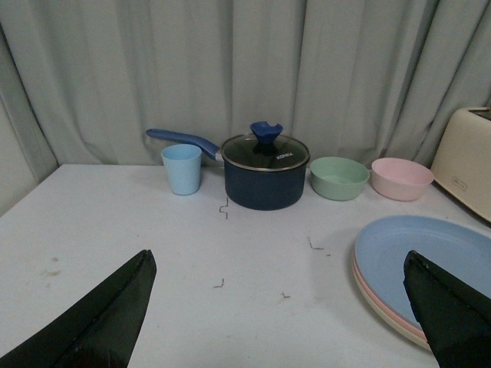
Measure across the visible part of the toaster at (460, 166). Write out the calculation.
True size ~ 18.5 cm
Edge pixels: (460, 109), (460, 201)
Size in the image = 201 - 109 = 92 px
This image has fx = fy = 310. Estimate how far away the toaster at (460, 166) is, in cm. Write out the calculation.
Distance from the camera = focal length * true size / size in the image = 310 * 18.5 / 92 = 62.3 cm
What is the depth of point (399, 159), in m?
0.69
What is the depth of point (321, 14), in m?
0.52
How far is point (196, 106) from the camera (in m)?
0.62
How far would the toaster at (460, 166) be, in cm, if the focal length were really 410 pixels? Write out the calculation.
Distance from the camera = focal length * true size / size in the image = 410 * 18.5 / 92 = 82.4 cm
